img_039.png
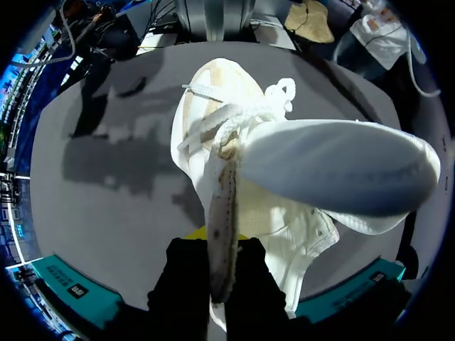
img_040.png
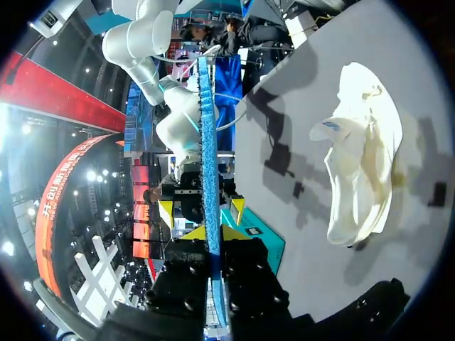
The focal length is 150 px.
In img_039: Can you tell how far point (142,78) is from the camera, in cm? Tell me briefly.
Around 25.1 centimetres.
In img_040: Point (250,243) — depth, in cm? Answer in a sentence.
Its depth is about 7.8 centimetres.
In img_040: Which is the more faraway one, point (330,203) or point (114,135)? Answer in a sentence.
Point (114,135), it's more distant.
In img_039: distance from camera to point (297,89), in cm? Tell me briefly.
Depth: 25.2 centimetres.
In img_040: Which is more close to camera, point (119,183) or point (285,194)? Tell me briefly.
Point (285,194), it seems.
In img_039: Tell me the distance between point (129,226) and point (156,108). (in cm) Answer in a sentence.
They're about 22.4 centimetres apart.
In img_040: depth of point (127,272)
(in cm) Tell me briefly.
About 444.1 centimetres from the camera.
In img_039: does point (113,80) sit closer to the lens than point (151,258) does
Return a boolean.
false
